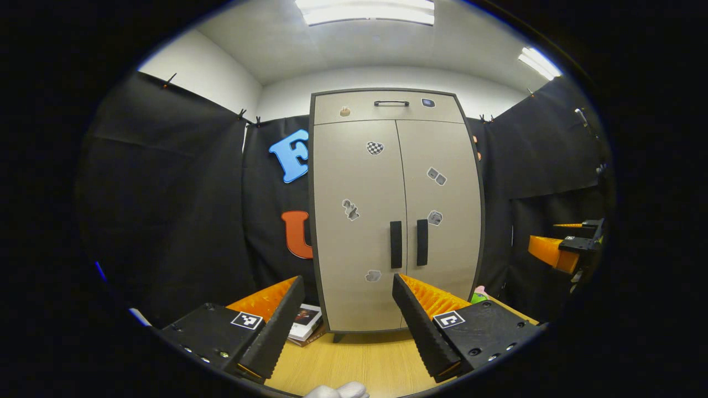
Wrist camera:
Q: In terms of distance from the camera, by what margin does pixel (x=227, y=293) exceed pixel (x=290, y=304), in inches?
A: roughly 19 inches
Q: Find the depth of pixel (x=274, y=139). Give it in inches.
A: roughly 38 inches
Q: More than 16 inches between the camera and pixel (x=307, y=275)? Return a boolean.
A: true
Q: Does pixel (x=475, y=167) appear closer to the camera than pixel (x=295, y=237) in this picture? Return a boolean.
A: true
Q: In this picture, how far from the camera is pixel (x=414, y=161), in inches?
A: roughly 18 inches
